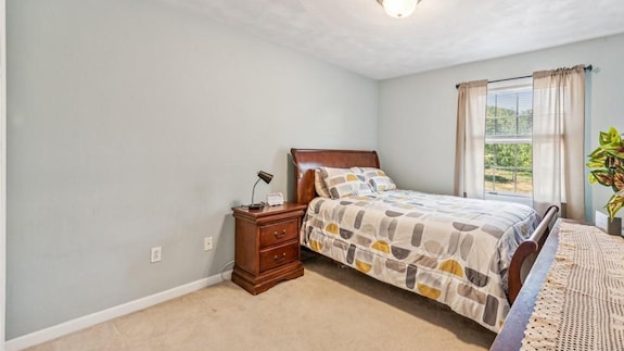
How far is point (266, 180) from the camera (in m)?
2.662
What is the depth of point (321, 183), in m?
3.211
